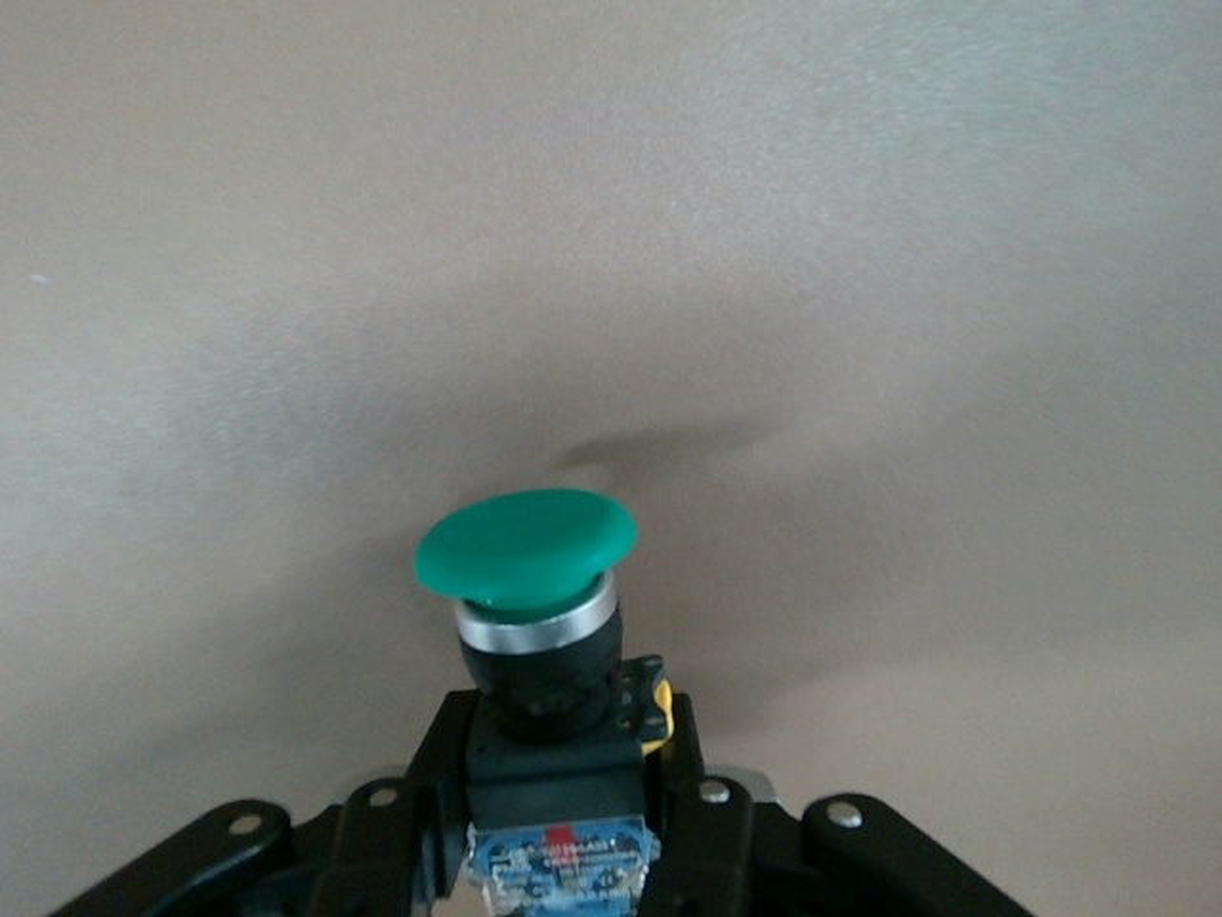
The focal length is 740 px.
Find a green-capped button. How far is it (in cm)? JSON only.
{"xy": [524, 554], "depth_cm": 12.6}
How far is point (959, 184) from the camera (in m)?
0.148
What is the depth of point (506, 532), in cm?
13.4
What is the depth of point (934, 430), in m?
0.162
